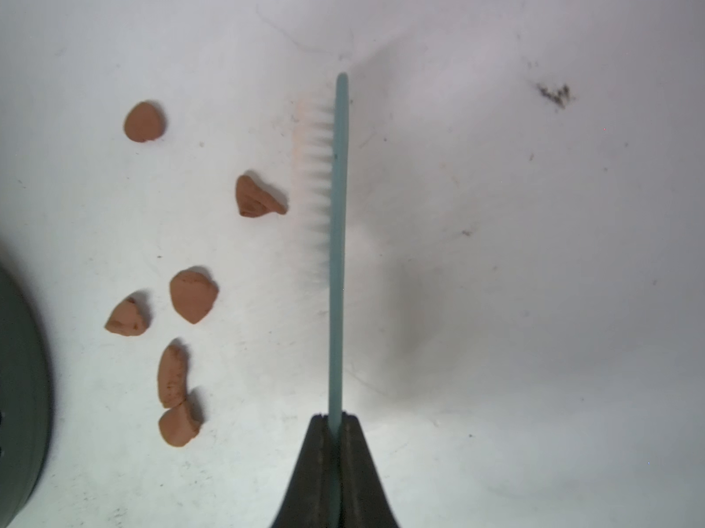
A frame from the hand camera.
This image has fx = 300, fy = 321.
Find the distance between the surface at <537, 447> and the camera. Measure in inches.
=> roughly 5.1 inches
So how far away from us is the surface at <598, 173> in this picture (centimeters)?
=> roughly 12.5 centimeters
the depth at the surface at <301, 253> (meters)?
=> roughly 0.145 meters
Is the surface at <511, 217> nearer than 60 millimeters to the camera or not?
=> no
